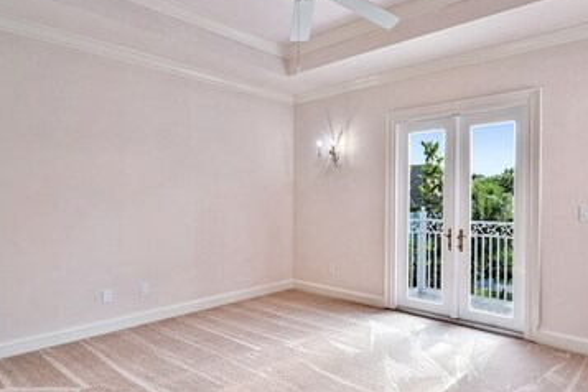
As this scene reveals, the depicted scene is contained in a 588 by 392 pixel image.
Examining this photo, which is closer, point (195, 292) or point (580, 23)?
point (580, 23)

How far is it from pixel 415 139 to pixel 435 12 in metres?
1.43

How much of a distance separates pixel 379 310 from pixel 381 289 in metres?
0.25

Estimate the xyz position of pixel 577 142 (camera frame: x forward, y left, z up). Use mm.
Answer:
(3010, -2377, 452)

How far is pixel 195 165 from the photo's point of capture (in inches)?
195

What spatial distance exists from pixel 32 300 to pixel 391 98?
388 centimetres

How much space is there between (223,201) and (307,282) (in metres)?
1.56

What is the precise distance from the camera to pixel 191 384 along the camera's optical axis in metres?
3.11

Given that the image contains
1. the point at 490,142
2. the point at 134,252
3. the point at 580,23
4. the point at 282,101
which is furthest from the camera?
the point at 282,101

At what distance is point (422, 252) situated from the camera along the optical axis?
14.4 ft

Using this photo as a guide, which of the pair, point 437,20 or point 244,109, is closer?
point 437,20

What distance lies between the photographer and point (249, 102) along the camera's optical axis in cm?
537

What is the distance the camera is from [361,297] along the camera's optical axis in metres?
4.91

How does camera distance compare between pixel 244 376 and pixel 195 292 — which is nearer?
pixel 244 376

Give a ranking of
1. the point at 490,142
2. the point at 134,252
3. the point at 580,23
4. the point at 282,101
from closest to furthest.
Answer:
1. the point at 580,23
2. the point at 490,142
3. the point at 134,252
4. the point at 282,101

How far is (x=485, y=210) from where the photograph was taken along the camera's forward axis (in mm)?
3768

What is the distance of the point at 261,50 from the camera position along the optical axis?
15.5 feet

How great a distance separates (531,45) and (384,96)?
1.73m

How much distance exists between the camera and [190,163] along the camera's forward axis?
193 inches

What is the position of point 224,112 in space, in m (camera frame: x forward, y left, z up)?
(5.16, 0.75, 0.99)

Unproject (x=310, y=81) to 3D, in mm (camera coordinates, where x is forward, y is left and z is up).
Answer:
(5091, -255, 1405)

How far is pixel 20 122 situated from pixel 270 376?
292cm

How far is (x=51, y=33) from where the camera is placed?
159 inches
